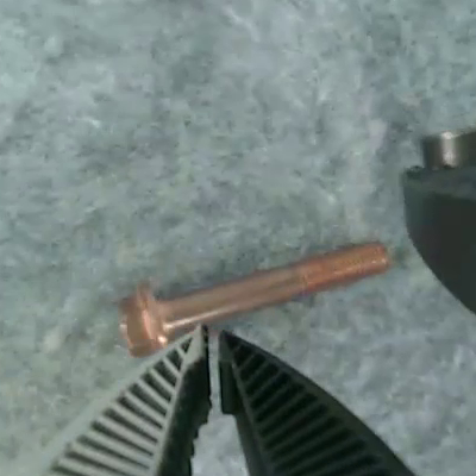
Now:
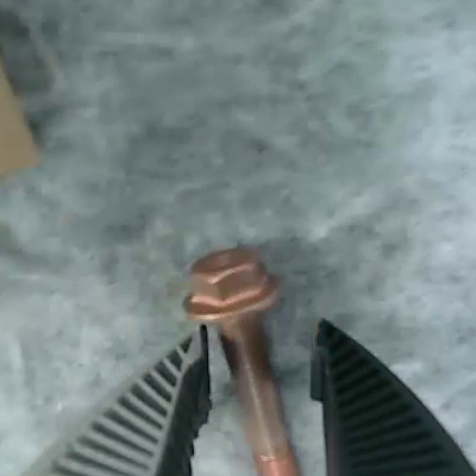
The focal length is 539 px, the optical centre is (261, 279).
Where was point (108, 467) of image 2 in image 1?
on the gripper
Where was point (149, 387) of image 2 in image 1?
on the gripper
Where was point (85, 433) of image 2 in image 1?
on the gripper
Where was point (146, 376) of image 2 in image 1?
on the gripper
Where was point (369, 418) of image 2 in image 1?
on the gripper
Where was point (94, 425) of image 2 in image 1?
on the gripper
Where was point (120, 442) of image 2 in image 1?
on the gripper
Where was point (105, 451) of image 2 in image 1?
on the gripper
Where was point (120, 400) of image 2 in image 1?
on the gripper
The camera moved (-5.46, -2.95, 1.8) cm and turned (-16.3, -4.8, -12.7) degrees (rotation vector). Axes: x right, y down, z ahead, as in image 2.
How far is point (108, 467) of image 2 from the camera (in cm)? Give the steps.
Match in image 1: it moves with the camera, so can't triangulate
Depth by eye: about 8.7 cm
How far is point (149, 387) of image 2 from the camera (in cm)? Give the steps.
Match in image 1: it moves with the camera, so can't triangulate
Depth by eye: about 10.5 cm
